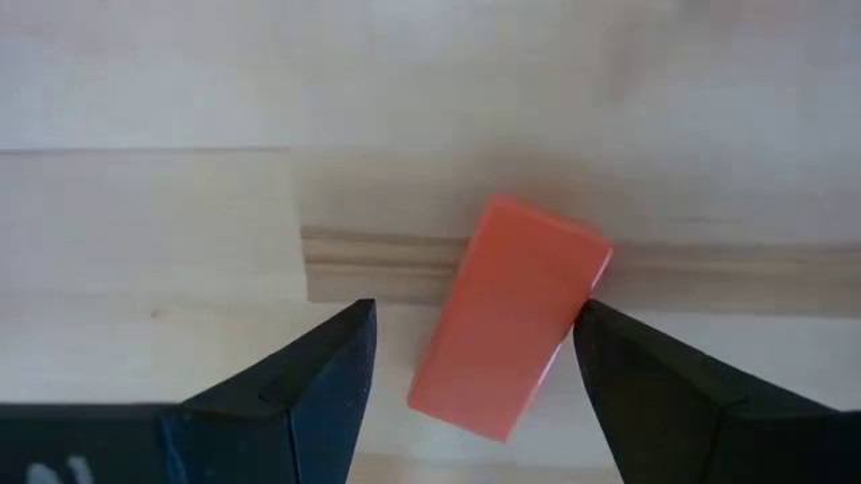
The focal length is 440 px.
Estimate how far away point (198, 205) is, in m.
0.120
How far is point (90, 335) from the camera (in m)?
0.137
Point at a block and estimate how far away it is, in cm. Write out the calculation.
Position in the image: (509, 316)
Edge pixels: (447, 295), (560, 343)
Apparent size = √((560 − 447)² + (343 − 295)²) = 123 px
True size ≈ 3.0 cm
Distance from the camera = focal length × true size ÷ apparent size = 440 × 3.0 ÷ 123 = 10.7 cm
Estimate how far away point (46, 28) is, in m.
0.108
